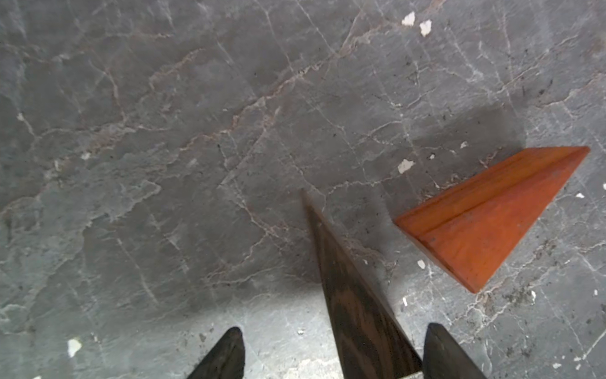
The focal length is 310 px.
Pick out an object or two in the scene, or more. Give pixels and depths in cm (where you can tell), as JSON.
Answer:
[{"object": "dark wedge", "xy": [359, 306]}, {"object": "orange wedge", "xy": [490, 216], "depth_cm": 9.1}]

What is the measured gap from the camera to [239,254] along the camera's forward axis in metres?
0.118

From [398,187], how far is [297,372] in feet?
0.256

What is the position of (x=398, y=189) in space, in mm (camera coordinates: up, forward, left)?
(0, 117, -38)

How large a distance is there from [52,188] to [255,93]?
0.247 feet

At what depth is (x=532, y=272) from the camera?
121mm

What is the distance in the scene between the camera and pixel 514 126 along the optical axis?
0.115 meters

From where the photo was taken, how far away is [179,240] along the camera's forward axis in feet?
0.383

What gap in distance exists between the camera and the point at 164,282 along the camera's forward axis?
11.8 cm

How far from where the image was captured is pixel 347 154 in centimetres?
11.5

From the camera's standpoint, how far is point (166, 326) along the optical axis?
120 mm

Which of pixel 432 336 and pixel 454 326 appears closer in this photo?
pixel 432 336

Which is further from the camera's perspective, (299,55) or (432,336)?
(299,55)

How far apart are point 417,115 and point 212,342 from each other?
11.2 centimetres

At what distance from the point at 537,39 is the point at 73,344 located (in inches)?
8.11

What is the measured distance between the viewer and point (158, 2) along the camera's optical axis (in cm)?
10.9

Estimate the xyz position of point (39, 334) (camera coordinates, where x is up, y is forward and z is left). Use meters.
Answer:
(-0.047, 0.119, 0.090)
